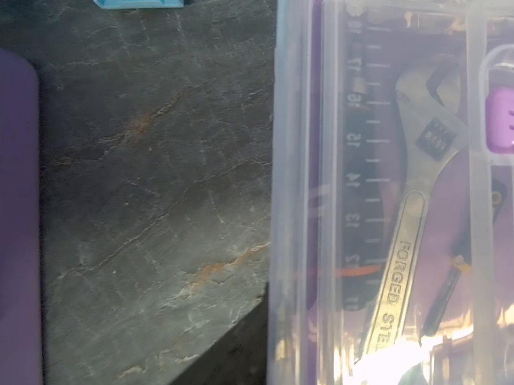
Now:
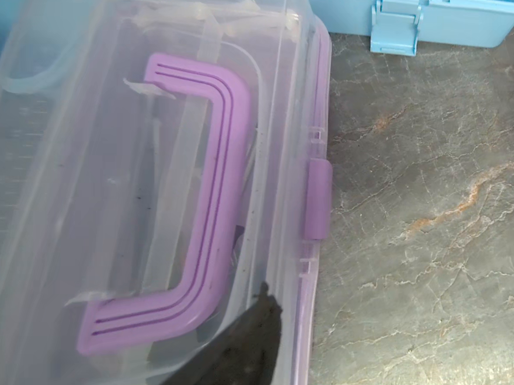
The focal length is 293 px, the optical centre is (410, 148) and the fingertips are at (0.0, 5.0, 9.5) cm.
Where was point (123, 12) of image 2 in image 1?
out of view
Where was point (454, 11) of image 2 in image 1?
out of view
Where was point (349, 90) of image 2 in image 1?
[80, 78]
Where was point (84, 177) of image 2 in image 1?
out of view
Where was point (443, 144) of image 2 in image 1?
[245, 146]
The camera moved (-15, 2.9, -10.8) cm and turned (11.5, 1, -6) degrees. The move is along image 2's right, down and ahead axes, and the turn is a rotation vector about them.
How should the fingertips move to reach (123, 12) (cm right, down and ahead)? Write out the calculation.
In image 1: out of view, so can't triangulate
Depth ≈ 16.9 cm
Right of the camera ≈ -16.7 cm
Down from the camera ≈ -7.4 cm
From the fingertips = (right, down, depth) − fingertips = (-16.7, -7.4, 16.9) − (0.0, 5.0, 9.5) = (-16.7, -12.4, 7.4) cm
Would closing now pinch that exact spot? no
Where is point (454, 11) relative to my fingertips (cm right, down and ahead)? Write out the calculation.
In image 1: out of view, so can't triangulate
Depth ≈ 27.1 cm
Right of the camera ≈ 4.0 cm
Down from the camera ≈ -11.8 cm
From the fingertips = (right, down, depth) − fingertips = (4.0, -11.8, 27.1) − (0.0, 5.0, 9.5) = (4.0, -16.8, 17.6) cm
Would closing now pinch that exact spot? no
